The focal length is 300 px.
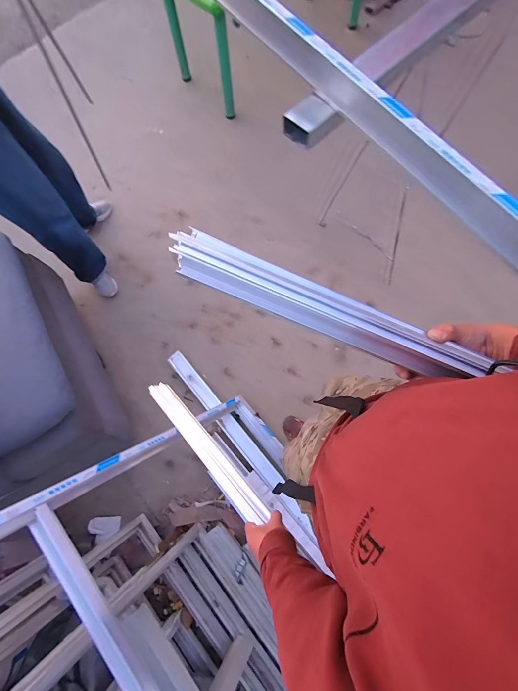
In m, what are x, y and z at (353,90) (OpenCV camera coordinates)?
(0.188, -0.498, 0.640)

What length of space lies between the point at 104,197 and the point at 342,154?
135.1cm

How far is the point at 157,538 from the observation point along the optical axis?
45.06 inches

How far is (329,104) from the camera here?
0.71 metres

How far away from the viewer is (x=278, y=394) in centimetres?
139.9

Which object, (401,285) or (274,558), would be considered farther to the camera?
(401,285)

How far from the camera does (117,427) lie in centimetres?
109.6

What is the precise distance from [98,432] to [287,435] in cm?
75.0

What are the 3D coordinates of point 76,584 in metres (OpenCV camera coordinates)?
(-0.398, 0.527, 0.601)

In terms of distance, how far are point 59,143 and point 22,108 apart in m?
0.22

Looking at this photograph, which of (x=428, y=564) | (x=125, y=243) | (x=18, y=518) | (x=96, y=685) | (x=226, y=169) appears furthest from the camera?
(x=226, y=169)

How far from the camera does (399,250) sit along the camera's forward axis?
1.75 meters

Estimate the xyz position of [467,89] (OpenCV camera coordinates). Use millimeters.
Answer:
(813, -976, 1250)

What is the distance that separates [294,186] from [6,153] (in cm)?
137.7

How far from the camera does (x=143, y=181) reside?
1859 millimetres

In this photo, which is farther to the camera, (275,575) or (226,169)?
(226,169)

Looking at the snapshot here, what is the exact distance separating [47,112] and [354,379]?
2.53m

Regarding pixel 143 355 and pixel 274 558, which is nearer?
pixel 274 558

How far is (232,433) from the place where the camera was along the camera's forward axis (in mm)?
1303

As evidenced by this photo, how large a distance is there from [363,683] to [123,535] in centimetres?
121.1

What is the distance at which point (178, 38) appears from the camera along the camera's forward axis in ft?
6.34

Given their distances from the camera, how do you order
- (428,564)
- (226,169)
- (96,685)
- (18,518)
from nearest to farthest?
(428,564), (18,518), (96,685), (226,169)

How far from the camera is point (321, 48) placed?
2.114ft
